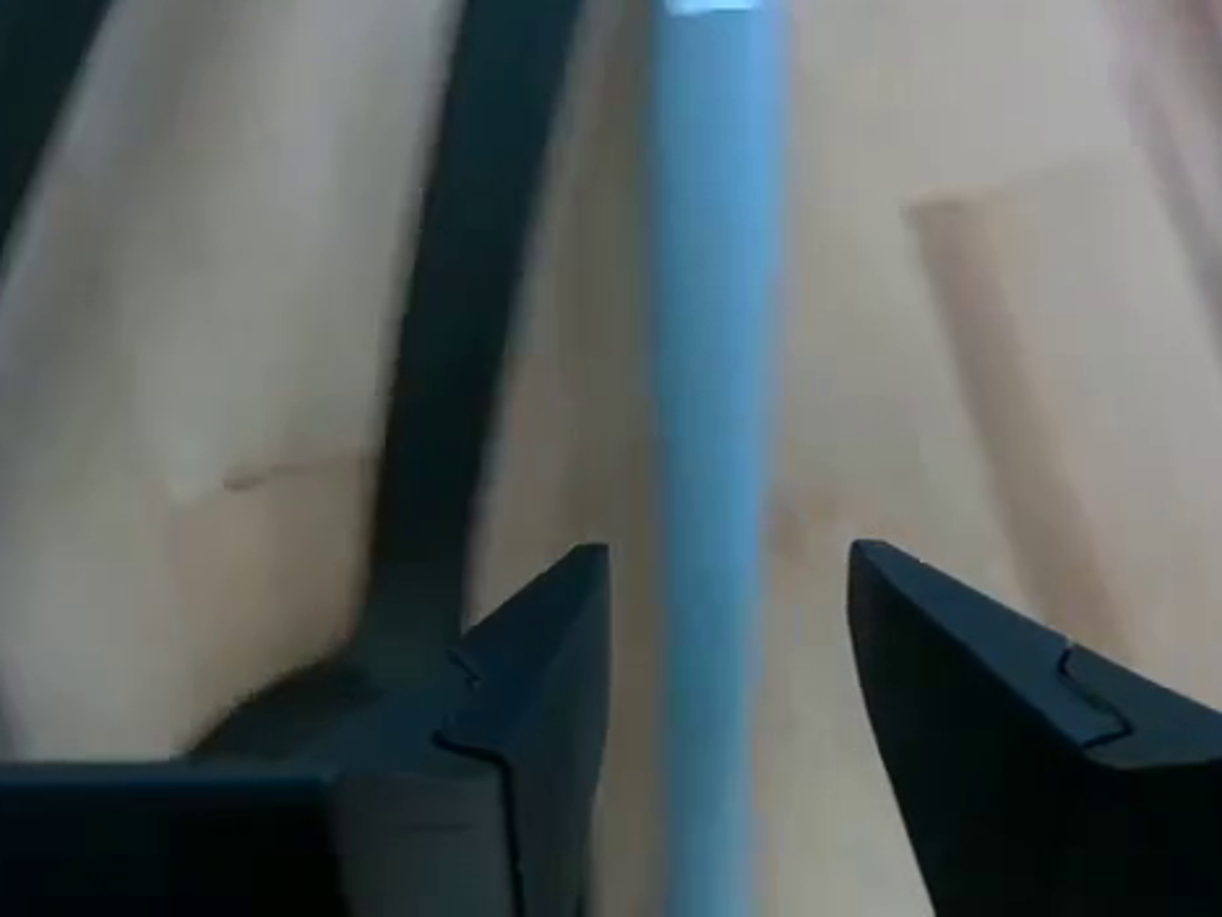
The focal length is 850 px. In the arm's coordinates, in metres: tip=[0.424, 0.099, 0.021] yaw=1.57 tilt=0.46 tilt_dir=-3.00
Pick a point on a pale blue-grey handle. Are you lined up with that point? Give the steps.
Pale blue-grey handle: pixel (710, 321)
Where the gripper would land: (741, 574)
Gap right in the picture ≈ -0.005 m
Gap up in the picture ≈ 0.039 m
Picture right, in the arm's axes = (cos(yaw), sin(yaw)) = (cos(1.57), sin(1.57)) = (0.001, 1.000)
Picture up, in the arm's axes = (-sin(yaw), cos(yaw)) = (-1.000, 0.001)
Move = gap right × picture right + gap up × picture up = -0.005 × (0.001, 1.000) + 0.039 × (-1.000, 0.001) = (-0.039, -0.005) m
Target = tip + move = (0.424, 0.099) + (-0.039, -0.005) = (0.385, 0.094) m
Length of the move = √((-0.039)² + (-0.005)²) = 0.039 m
Lined up (within 0.02 m)? 0.039 ≥ 0.02, so no
